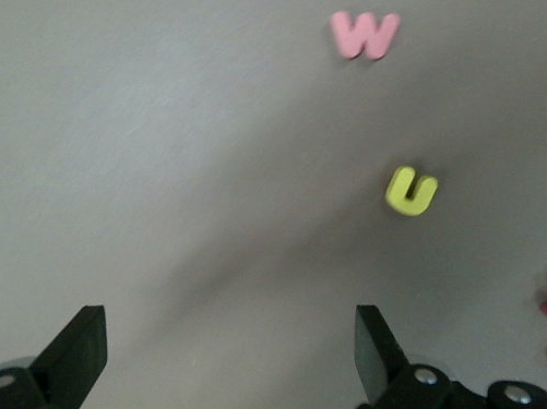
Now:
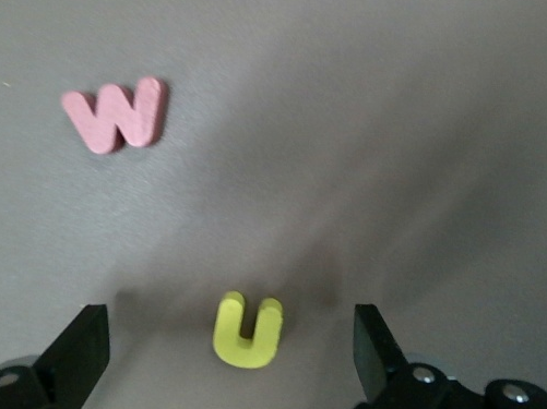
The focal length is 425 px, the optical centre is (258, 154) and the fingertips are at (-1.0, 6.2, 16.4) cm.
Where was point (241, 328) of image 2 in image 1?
[408, 189]
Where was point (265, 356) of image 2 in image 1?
[421, 208]
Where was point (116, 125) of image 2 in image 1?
[364, 41]
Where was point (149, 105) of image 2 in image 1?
[388, 32]
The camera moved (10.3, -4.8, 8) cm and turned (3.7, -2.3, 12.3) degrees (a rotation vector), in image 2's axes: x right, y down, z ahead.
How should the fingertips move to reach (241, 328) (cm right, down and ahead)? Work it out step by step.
Same point in image 1: (408, 189)
Lens distortion: small
With the camera's turn undone = (408, 189) rotated by (-3.7, 2.3, -12.3) degrees = (435, 182)
Disparity in x = 435 - 241 = 194 px
Pixels from centre = 435 - 258 = 177 px
Depth = (focal length · move right - pixels from centre · move ahead) / disparity = (425 · 10.3 - 177 · 8) / 194 = (4377.5 - 1416) / 194 = 2961.5 / 194 = 15.3 cm
Right of the camera = (x - centre x) · depth / focal length = (241 - 258) · 15.3 / 425 = -0.6 cm
Down from the camera = (y - centre y) · depth / focal length = (328 - 154) · 15.3 / 425 = 6.3 cm
From the fingertips = (right, down, depth) - fingertips = (-0.6, 6.3, 15.3) - (-1.0, 6.2, 16.4) = (0.4, 0.1, -1.1) cm
Between the fingers? yes
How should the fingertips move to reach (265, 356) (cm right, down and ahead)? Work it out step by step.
Same point in image 1: (421, 208)
Lens distortion: small
With the camera's turn undone = (421, 208) rotated by (-3.7, 2.3, -12.3) degrees = (453, 198)
Disparity in x = 453 - 265 = 188 px
Pixels from centre = 453 - 258 = 195 px
Depth = (focal length · move right - pixels from centre · move ahead) / disparity = (425 · 10.3 - 195 · 8) / 188 = (4377.5 - 1560) / 188 = 2817.5 / 188 = 15.0 cm
Right of the camera = (x - centre x) · depth / focal length = (265 - 258) · 15.0 / 425 = 0.2 cm
Down from the camera = (y - centre y) · depth / focal length = (356 - 154) · 15.0 / 425 = 7.1 cm
From the fingertips = (right, down, depth) - fingertips = (0.2, 7.1, 15.0) - (-1.0, 6.2, 16.4) = (1.2, 0.9, -1.4) cm
Between the fingers? yes
